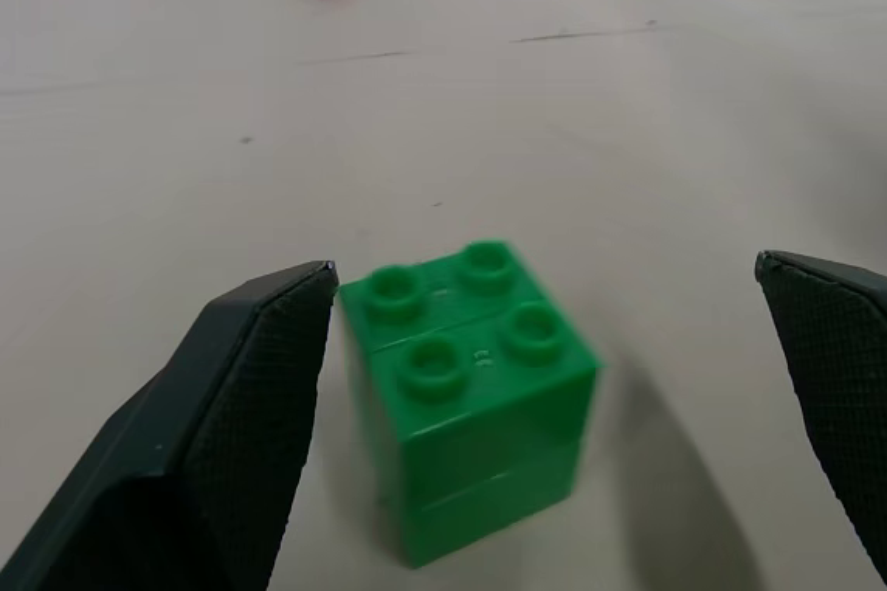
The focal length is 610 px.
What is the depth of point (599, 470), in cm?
12.0
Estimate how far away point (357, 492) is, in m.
0.12
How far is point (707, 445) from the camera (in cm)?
12.3
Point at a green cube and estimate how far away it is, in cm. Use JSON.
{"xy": [473, 376], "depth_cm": 9.5}
